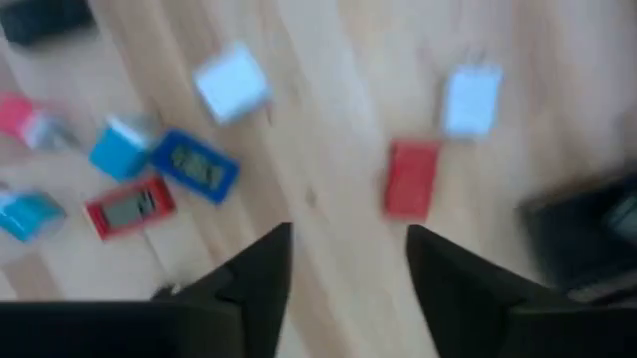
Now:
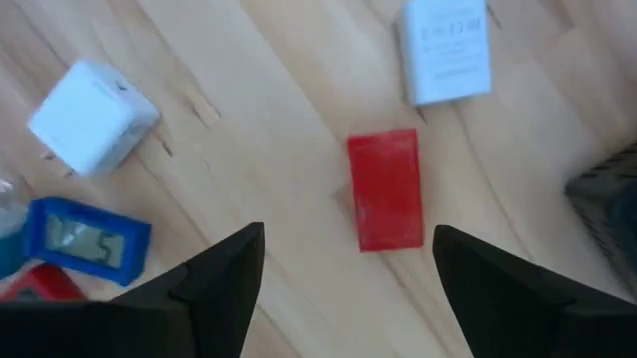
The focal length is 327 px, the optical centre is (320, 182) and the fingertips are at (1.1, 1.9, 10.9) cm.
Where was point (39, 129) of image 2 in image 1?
[204, 86]
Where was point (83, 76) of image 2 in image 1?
[243, 57]
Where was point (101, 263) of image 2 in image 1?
[204, 186]
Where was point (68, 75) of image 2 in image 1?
[232, 55]
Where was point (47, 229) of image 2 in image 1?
[173, 154]
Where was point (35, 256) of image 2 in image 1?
[153, 167]
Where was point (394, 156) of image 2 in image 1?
[421, 159]
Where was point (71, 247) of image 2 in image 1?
[186, 170]
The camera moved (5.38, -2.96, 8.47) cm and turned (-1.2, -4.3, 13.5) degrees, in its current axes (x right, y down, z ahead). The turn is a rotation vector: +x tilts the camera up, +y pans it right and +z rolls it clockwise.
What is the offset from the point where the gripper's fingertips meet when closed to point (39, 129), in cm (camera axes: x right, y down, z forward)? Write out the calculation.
Same point in image 1: (204, 86)
Lens distortion: small
With the camera's turn undone = (204, 86) rotated by (1.2, 4.3, -13.5) degrees = (211, 108)
Shift in x = 211 − 39 = 172 px
Pixels from centre = 211 − 320 = -109 px
Depth = (focal length × move right − pixels from centre × move ahead) ÷ shift = (327 × 5.38 − (-109) × 8.47) ÷ 172 = (1759.26 − (-923.23)) ÷ 172 = 2682.49 ÷ 172 = 15.6 cm
Right of the camera ≈ -13.6 cm
Down from the camera ≈ -2.5 cm
From the fingertips = (right, down, depth) − fingertips = (-13.6, -2.5, 15.6) − (1.1, 1.9, 10.9) = (-14.7, -4.4, 4.7) cm
Would closing now pinch that exact spot? no
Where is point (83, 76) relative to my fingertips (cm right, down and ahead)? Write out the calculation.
Same point in image 1: (243, 57)
Lens distortion: small
With the camera's turn undone = (243, 57) rotated by (1.2, 4.3, -13.5) degrees = (240, 70)
Shift in x = 240 − 83 = 157 px
Pixels from centre = 240 − 320 = -80 px
Depth = (focal length × move right − pixels from centre × move ahead) ÷ shift = (327 × 5.38 − (-80) × 8.47) ÷ 157 = (1759.26 − (-677.6)) ÷ 157 = 2436.86 ÷ 157 = 15.5 cm
Right of the camera ≈ -11.4 cm
Down from the camera ≈ -5.1 cm
From the fingertips = (right, down, depth) − fingertips = (-11.4, -5.1, 15.5) − (1.1, 1.9, 10.9) = (-12.5, -7.0, 4.6) cm
Would closing now pinch that exact spot? no
